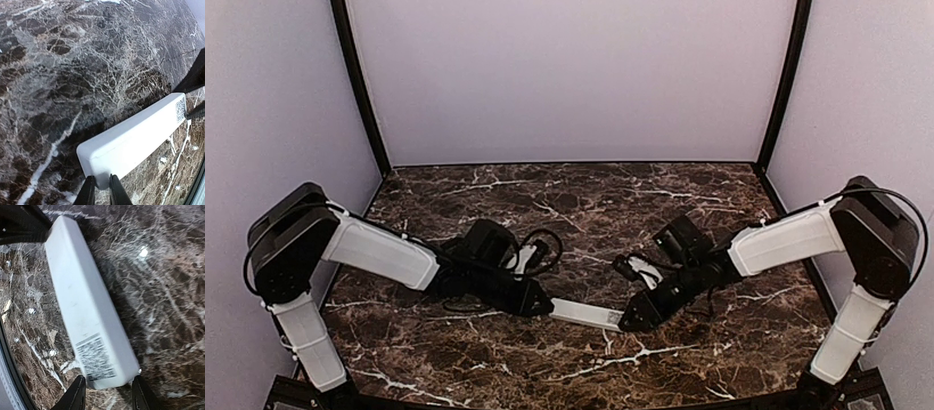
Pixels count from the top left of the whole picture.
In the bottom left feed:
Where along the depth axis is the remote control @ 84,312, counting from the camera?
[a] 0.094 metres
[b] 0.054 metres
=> [a]
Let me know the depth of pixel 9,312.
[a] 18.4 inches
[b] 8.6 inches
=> [b]
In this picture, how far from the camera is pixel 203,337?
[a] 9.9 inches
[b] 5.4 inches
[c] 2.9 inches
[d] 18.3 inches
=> [c]
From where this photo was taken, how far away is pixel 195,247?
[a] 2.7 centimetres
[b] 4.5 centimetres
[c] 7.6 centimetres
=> [c]
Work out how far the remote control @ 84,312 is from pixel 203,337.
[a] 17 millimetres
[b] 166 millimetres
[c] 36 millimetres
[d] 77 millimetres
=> [d]
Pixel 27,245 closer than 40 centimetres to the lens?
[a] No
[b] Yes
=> [b]
